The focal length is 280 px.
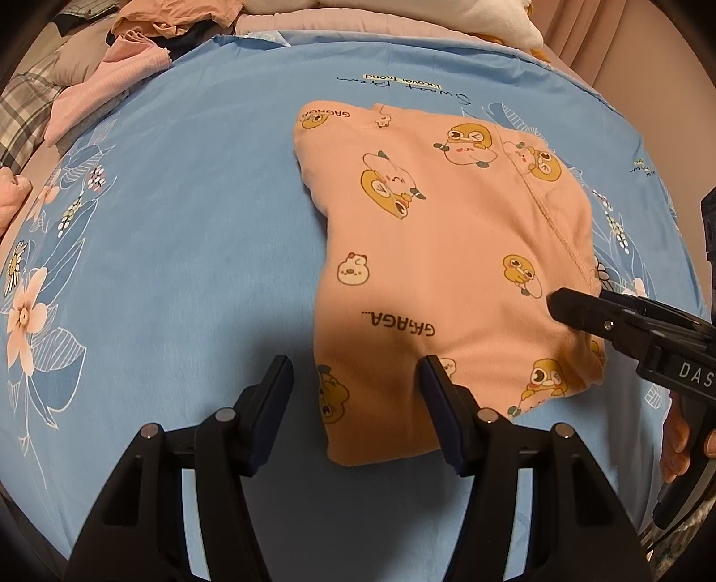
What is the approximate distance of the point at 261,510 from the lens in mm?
90

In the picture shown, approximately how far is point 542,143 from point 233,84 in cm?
34.3

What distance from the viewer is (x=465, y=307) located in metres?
0.121

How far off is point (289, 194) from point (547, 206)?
164 millimetres

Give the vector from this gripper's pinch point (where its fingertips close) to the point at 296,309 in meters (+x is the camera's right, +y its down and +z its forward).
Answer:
(-0.031, -0.027, 0.006)

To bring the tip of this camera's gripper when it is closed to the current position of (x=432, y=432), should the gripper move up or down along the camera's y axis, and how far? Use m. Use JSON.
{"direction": "down", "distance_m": 0.023}

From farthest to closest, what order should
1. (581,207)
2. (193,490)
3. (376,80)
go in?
(376,80) > (581,207) > (193,490)

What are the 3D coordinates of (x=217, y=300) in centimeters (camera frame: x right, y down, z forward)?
(-7.5, 0.4, 13.3)

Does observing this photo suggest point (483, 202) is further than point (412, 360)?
Yes

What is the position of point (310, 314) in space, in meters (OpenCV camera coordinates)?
(-0.024, 0.010, 0.136)

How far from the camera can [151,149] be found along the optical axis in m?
0.188

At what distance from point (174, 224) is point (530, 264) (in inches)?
8.68

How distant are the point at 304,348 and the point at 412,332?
2.03 inches

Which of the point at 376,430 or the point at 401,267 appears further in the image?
the point at 401,267

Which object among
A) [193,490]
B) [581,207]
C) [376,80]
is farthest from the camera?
[376,80]

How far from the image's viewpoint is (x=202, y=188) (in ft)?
0.553

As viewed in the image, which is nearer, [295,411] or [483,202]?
[295,411]

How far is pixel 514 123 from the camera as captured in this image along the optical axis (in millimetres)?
274

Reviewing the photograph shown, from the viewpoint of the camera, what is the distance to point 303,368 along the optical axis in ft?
0.406

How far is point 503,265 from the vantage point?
128mm

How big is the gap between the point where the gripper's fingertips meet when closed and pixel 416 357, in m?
0.032

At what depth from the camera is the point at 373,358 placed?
0.348ft

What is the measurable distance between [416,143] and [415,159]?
17 millimetres

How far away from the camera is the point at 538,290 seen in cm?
12.1

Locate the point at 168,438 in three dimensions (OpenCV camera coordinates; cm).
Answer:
(-6.1, 4.6, 6.4)

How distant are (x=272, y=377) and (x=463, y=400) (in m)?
0.068

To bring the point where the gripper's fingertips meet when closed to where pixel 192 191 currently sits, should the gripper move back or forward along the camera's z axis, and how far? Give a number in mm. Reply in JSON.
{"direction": "forward", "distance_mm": 36}
